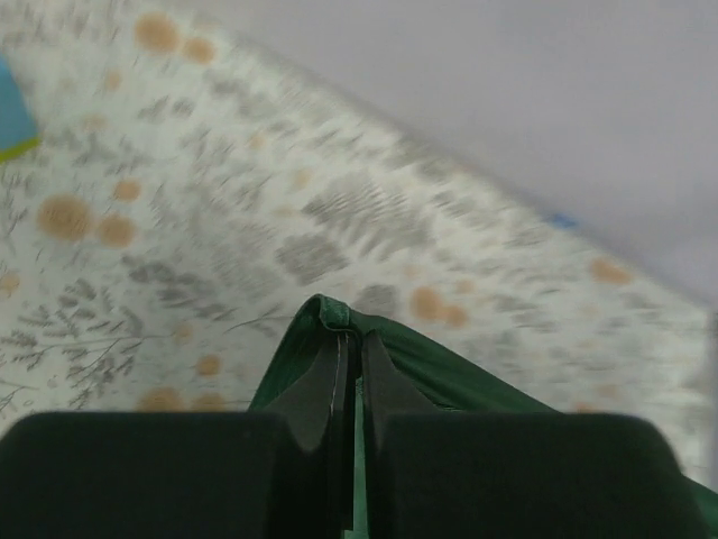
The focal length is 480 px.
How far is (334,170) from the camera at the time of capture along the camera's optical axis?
0.52 m

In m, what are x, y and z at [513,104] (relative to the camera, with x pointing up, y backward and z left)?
(0.163, -0.477, -0.153)

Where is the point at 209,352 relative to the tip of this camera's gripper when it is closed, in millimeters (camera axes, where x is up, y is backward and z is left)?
(-54, -286, 134)

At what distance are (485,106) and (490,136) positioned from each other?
0.05m

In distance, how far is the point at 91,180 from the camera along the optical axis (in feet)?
1.38

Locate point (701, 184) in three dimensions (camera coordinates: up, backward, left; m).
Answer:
(0.090, -0.502, -0.363)

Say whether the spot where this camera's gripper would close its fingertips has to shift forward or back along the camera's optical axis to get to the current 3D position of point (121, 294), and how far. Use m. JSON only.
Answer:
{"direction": "forward", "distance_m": 0.265}

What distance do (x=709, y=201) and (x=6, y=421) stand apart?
0.70m

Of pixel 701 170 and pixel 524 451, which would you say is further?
pixel 701 170

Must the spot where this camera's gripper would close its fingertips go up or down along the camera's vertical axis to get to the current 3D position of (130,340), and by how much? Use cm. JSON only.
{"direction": "down", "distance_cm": 4.0}

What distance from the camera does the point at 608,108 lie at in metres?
0.44

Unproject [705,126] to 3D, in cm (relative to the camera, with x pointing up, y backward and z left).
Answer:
(12.9, -42.8, -31.2)

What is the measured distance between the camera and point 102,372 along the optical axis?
0.40 metres

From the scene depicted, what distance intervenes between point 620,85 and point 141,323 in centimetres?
46.4

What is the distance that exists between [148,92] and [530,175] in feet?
1.39

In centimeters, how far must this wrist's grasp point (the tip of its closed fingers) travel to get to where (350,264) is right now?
36.0

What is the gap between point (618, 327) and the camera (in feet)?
2.15

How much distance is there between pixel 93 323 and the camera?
40.2 cm

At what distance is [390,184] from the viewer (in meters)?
0.55

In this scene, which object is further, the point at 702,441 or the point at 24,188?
the point at 702,441

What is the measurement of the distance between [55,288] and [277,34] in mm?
311

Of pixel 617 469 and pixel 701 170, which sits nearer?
pixel 617 469

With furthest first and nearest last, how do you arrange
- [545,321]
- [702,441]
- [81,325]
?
[702,441]
[545,321]
[81,325]

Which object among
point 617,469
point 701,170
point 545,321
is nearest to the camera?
point 617,469

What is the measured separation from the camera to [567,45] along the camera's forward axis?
39.4cm

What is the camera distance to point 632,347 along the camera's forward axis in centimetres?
66.0
